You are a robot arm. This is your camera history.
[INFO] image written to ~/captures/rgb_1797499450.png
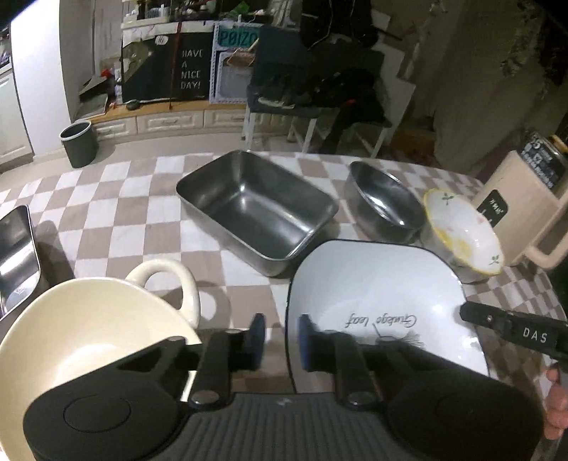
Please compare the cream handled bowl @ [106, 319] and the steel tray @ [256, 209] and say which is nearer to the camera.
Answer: The cream handled bowl.
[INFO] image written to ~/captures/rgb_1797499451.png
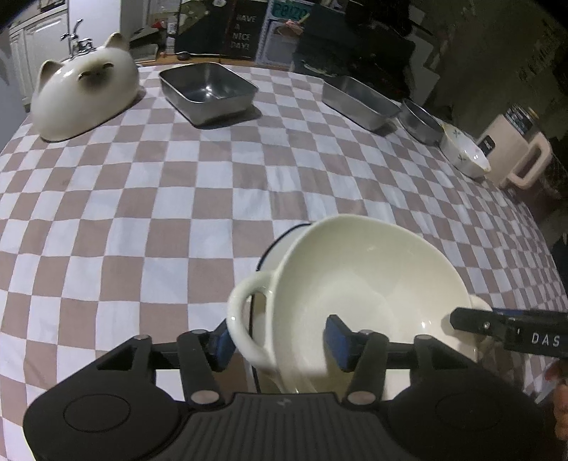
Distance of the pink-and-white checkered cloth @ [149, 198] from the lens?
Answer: Approx. 23.1 cm.
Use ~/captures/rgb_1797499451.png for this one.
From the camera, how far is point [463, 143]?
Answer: Approx. 48.4 cm.
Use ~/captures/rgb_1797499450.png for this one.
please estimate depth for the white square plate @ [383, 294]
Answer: Approx. 23.9 cm.
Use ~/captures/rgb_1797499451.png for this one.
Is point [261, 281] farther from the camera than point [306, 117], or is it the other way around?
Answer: Point [306, 117].
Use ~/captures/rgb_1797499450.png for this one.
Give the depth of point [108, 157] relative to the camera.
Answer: Approx. 141.4 cm.
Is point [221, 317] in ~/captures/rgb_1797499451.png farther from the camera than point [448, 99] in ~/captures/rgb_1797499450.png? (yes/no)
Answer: No.
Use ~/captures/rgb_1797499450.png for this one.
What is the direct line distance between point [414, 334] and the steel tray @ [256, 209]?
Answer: Approx. 20.9 cm.
